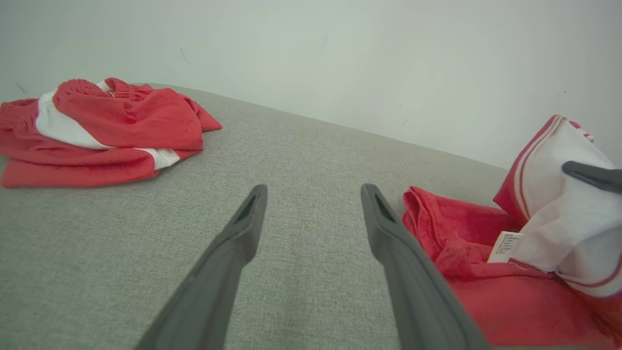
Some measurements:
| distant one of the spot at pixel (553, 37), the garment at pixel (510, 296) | the spot at pixel (553, 37) |
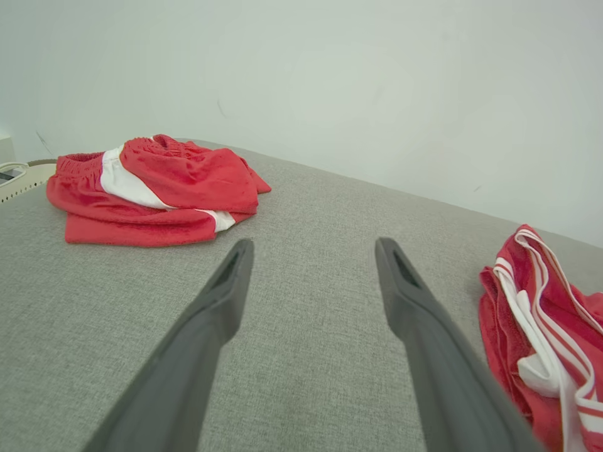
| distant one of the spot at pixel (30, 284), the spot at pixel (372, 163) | the spot at pixel (372, 163) |
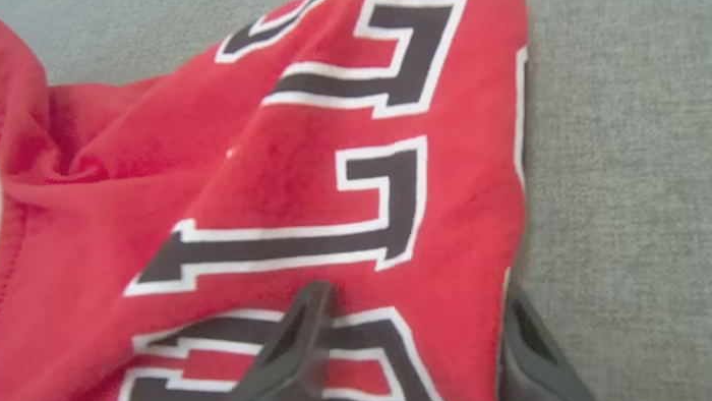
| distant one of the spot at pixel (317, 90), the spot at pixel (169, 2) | the spot at pixel (169, 2) |
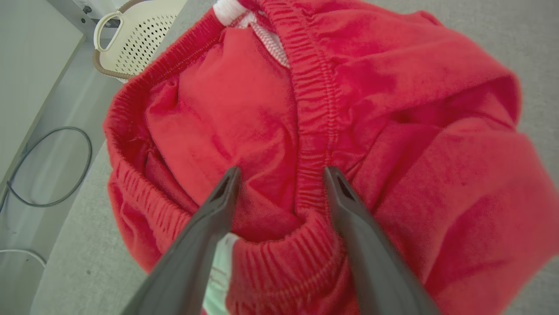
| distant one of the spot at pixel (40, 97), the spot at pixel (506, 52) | the spot at pixel (40, 97) |
